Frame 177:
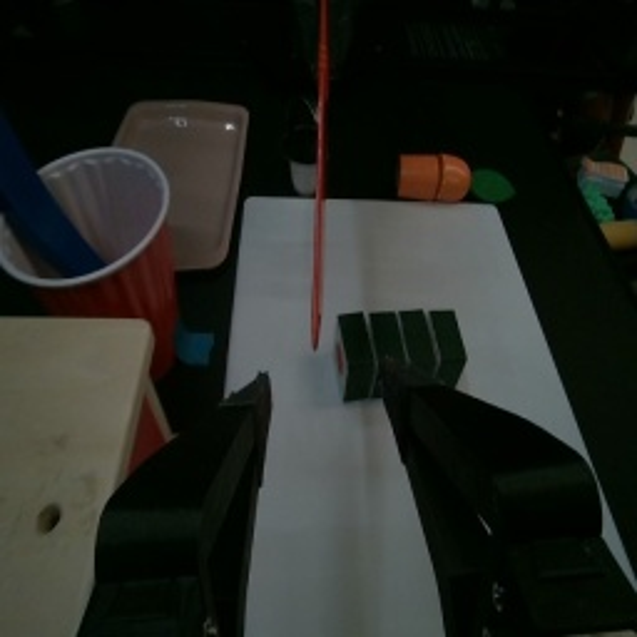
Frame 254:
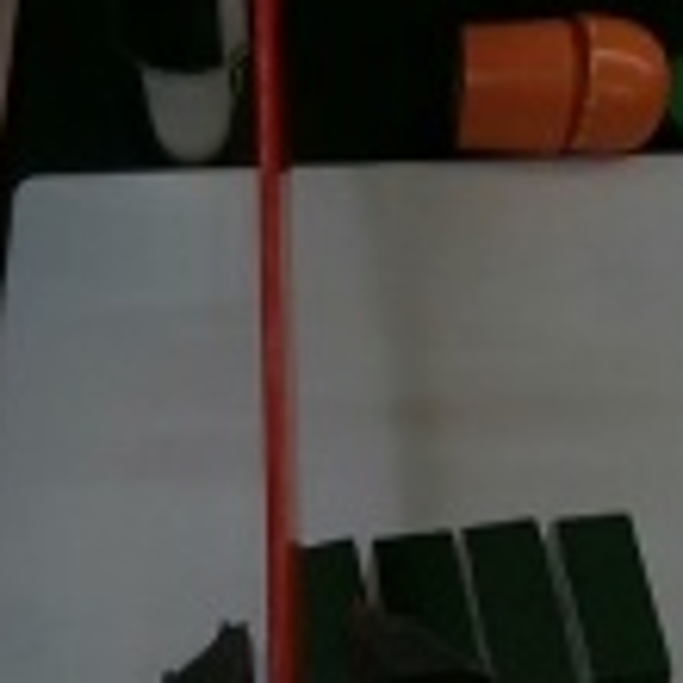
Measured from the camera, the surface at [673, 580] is 11 in away.
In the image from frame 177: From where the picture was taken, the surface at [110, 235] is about 11 in away.
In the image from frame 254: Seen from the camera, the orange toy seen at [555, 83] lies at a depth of 14 in.
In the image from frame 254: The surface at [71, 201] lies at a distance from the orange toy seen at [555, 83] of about 7 in.
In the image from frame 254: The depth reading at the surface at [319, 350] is 12 in.
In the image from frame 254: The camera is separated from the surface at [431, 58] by 16 in.
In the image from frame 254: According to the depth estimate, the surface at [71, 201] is 14 in from the camera.
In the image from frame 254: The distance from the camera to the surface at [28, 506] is 11 in.
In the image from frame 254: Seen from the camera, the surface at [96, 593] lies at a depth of 10 in.
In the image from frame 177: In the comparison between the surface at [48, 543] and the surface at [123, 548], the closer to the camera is the surface at [123, 548].
